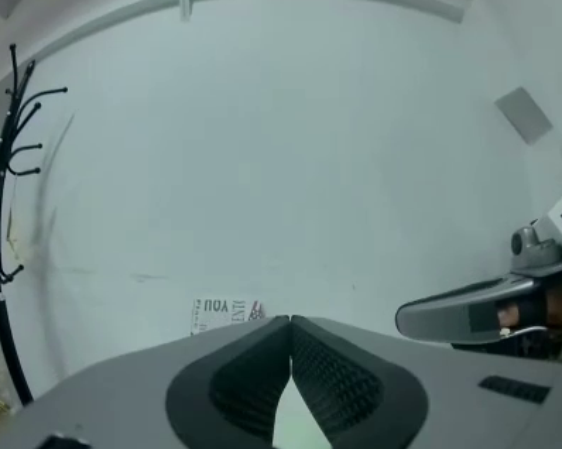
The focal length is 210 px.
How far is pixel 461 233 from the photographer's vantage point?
53.7cm

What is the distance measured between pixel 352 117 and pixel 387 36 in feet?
1.424

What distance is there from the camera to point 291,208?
1.796 feet

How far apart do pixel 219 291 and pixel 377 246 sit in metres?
0.432

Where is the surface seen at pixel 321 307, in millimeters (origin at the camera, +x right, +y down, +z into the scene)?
(103, 216, 534)

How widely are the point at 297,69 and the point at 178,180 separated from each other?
492 millimetres

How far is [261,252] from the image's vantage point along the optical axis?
54.3cm

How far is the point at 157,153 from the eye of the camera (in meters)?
0.562

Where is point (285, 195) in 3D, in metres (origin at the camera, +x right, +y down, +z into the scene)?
(0.013, -0.075, 0.549)

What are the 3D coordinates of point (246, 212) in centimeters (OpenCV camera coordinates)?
(-9.0, -3.1, 54.8)

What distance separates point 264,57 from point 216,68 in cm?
16.0

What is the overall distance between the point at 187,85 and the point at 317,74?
41.5 centimetres

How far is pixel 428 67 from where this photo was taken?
565 millimetres

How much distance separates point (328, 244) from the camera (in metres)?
0.541

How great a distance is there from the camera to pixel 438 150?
0.550 m

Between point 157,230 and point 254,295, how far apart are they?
32.0 centimetres

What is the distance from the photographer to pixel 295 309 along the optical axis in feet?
1.753

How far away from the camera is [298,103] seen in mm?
562
